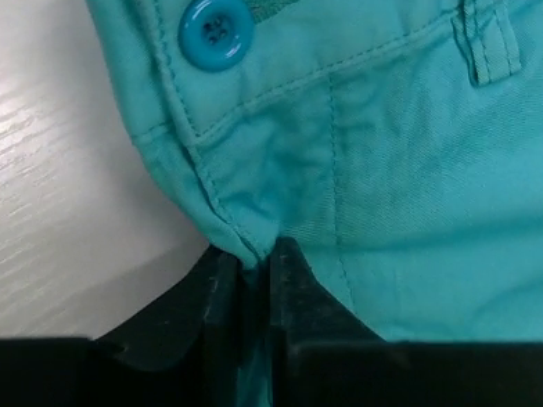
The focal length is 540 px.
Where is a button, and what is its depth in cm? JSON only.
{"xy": [218, 21], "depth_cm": 10.9}
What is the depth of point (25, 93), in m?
0.137
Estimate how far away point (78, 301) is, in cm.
14.6
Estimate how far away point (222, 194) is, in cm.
12.3
